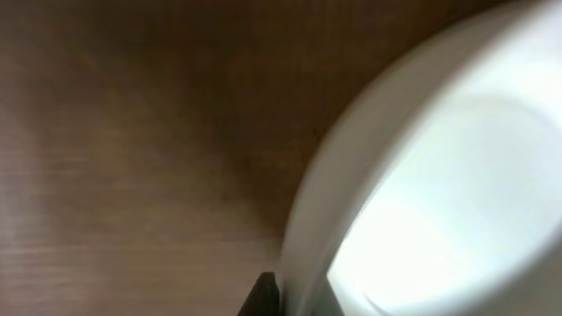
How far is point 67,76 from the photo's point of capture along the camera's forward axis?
0.14m

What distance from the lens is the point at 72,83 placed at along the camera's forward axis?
5.41 inches

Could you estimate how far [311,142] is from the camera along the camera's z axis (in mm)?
148

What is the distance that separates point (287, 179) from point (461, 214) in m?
0.06

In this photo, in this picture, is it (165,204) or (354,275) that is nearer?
(354,275)

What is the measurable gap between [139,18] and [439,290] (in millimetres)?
138

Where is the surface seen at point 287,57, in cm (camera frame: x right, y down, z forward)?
(0.2, -3.5, 13.8)

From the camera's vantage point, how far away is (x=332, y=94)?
0.14 meters

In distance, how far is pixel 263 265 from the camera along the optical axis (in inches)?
6.43

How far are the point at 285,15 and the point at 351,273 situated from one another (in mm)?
89

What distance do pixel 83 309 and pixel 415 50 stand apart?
6.56 inches

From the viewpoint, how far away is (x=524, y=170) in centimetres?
12.7

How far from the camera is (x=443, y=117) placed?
11.8 centimetres

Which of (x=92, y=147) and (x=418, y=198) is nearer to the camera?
(x=418, y=198)

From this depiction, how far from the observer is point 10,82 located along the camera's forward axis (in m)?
0.14

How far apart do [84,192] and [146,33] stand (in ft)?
0.21

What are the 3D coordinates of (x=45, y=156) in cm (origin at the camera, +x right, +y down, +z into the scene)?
(-8.7, 0.0, 14.5)

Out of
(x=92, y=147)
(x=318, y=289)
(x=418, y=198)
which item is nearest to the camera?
(x=318, y=289)

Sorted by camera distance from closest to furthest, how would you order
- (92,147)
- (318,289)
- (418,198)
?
(318,289), (418,198), (92,147)

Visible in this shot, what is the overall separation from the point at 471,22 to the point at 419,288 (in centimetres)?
9.4

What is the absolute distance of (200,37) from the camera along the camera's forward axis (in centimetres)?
13.5

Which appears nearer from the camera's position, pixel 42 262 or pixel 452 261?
pixel 452 261

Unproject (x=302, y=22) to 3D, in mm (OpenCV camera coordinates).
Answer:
(8, -47, 135)
